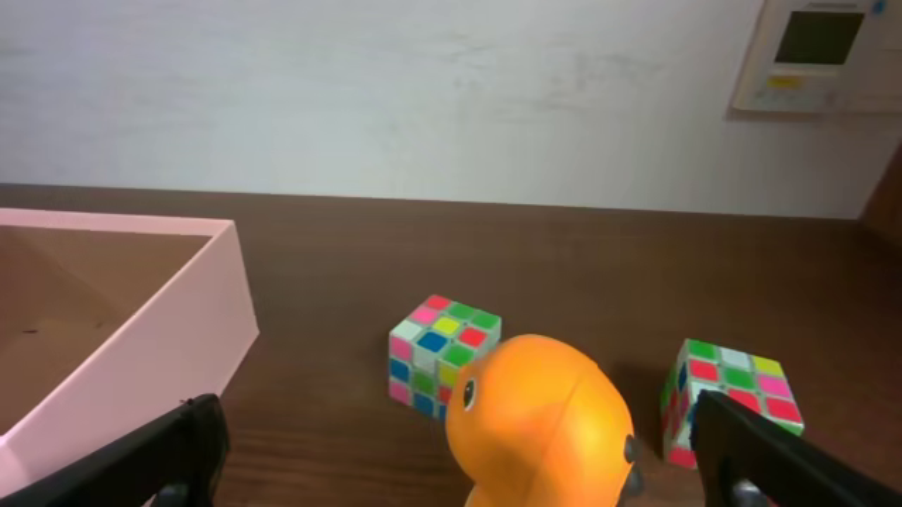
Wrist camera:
**Question:** If the hand keeps moving straight where it points, how far until the fingertips are level with the multicoloured plastic puzzle cube @ (446, 335), in centimetres?
**Answer:** About 17.1 cm along the axis.

**Question:** How much do the fingers need to go left or right to get in line with the blue-orange duck toy, in centimetres?
**Answer:** 3.0 cm to the right, roughly.

**Question:** Find the gripper-frame vertical offset from the pointing axis to the blue-orange duck toy. Measure in centimetres.
**Answer:** About 3.8 cm down.

